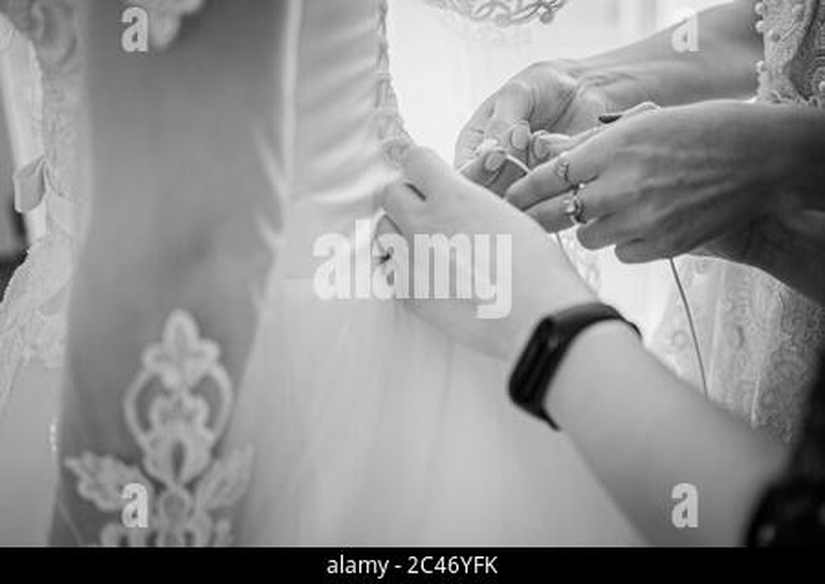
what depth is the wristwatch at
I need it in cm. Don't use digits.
Forty-five centimetres.

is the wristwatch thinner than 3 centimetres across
Yes.

